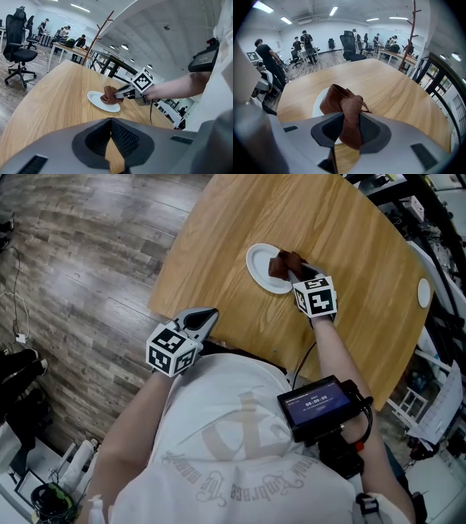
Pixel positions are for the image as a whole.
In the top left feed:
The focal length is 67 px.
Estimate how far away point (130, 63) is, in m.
6.507
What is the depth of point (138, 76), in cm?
25.9
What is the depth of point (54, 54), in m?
2.649
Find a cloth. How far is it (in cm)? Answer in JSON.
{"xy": [110, 95], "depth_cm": 31.7}
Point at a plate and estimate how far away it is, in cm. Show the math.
Pixel: (100, 103)
Opposite edges: (88, 92), (116, 112)
Span in pixels = √((116 − 88)² + (112 − 92)²) = 34 px
Real span ≈ 16.6 cm
Distance from the camera = focal length × real span / span in pixels = 67 × 16.6 / 34 = 32.7 cm
